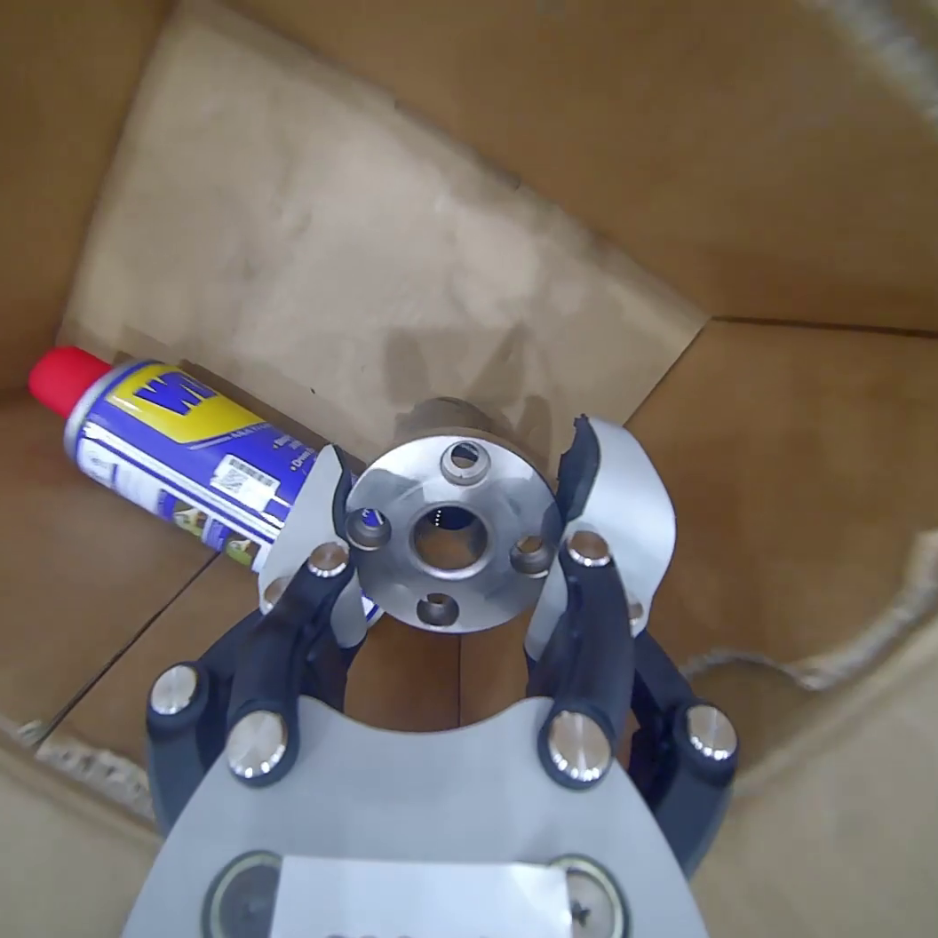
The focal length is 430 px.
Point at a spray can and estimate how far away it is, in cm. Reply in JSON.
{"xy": [149, 431], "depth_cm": 17.9}
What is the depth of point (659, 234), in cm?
14.8
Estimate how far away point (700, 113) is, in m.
0.083
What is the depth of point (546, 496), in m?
0.110
